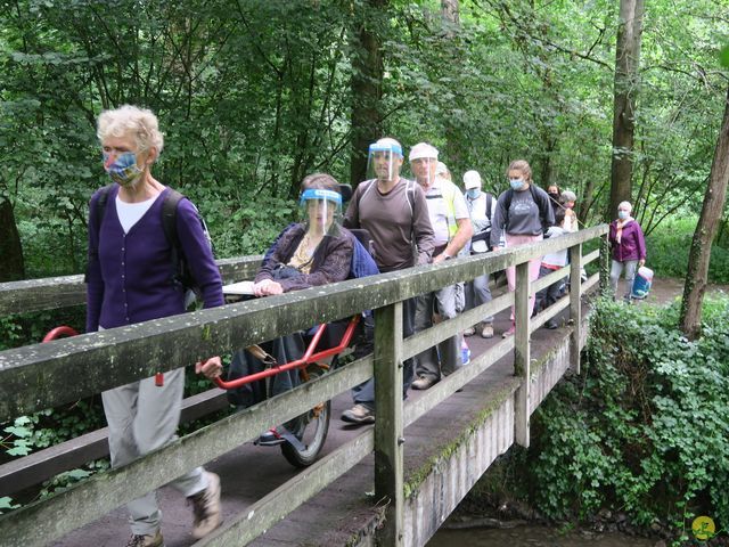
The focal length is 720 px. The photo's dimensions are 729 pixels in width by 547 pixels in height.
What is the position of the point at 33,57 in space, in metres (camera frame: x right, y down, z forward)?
(-3.31, -2.16, 7.18)

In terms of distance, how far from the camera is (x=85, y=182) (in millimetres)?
7906

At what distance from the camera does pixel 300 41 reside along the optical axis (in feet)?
29.6

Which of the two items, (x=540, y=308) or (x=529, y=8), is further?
(x=529, y=8)

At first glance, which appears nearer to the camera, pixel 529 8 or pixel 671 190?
pixel 529 8

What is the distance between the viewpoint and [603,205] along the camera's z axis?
2331cm

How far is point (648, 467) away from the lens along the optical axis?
29.0 ft

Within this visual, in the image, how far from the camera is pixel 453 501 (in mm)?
4078

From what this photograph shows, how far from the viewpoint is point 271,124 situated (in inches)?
375

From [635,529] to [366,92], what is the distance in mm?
6804

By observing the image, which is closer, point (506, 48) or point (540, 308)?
point (540, 308)

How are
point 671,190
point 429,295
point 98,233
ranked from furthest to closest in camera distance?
point 671,190, point 429,295, point 98,233

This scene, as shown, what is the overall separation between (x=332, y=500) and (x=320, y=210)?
152 centimetres

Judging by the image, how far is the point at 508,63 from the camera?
11.1 m

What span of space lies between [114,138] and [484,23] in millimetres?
12162

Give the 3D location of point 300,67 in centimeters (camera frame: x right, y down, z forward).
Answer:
(-86, -276, 965)

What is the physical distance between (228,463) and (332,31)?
6.91m

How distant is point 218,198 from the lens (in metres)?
8.77

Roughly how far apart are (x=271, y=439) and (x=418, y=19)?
9442mm

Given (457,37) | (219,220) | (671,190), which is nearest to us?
(219,220)

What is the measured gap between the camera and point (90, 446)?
11.7 feet

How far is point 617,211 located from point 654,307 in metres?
2.73

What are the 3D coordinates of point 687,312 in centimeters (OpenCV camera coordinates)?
(434, 53, 966)
